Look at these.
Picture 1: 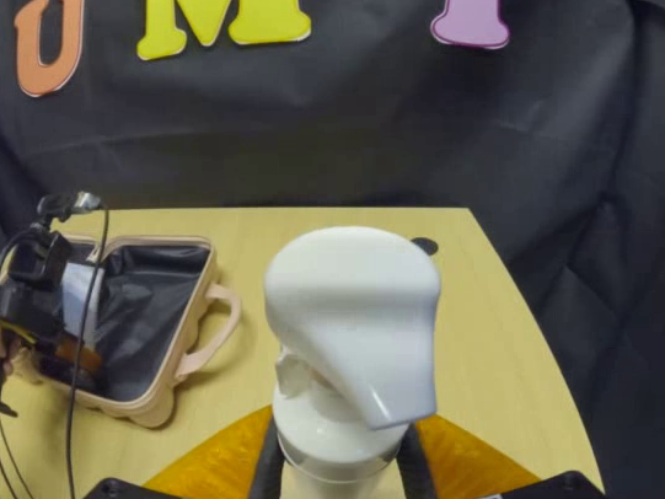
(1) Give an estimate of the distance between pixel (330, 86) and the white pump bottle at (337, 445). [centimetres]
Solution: 73.3cm
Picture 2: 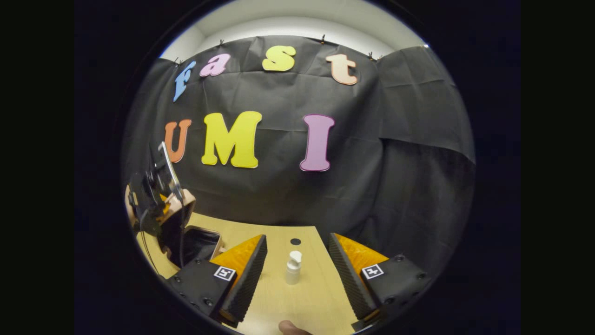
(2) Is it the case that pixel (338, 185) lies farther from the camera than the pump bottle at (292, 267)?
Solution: Yes
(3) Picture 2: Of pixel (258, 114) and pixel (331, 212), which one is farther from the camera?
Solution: Pixel (331, 212)
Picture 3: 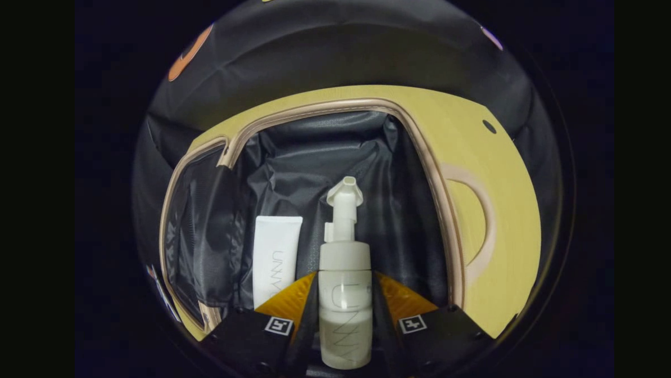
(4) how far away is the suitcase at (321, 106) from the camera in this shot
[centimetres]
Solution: 25.1cm
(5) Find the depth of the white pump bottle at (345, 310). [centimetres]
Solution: 9.3cm
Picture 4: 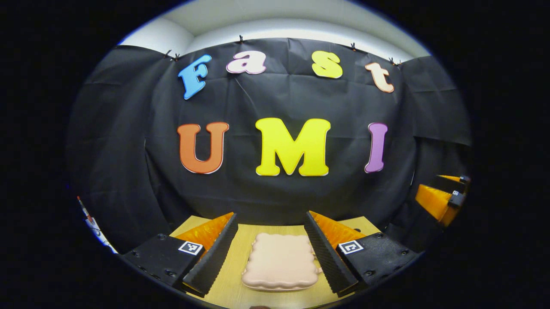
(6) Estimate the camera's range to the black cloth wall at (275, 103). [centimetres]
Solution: 58.1cm
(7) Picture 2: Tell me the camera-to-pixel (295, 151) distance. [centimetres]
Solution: 76.4cm
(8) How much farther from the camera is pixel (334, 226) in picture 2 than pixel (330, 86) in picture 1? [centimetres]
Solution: 23.0cm
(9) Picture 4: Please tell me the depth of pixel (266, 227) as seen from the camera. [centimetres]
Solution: 63.7cm
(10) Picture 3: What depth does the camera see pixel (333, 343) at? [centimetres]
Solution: 8.2cm
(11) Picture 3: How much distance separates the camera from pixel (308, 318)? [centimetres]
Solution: 7.2cm
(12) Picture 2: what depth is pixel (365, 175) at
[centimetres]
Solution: 87.4cm
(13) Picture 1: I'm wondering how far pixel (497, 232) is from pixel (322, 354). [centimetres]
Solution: 94.9cm
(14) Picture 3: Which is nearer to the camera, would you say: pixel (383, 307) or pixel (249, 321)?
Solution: Pixel (249, 321)
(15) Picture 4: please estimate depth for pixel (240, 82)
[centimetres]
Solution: 57.3cm
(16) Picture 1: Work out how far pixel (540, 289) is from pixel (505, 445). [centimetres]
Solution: 79.8cm
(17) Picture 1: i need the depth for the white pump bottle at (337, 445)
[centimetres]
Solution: 10.0cm
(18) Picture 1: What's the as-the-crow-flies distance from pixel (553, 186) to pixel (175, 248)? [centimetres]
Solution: 83.6cm
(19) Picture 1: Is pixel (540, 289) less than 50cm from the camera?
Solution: No
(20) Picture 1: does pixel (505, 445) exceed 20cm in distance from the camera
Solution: Yes
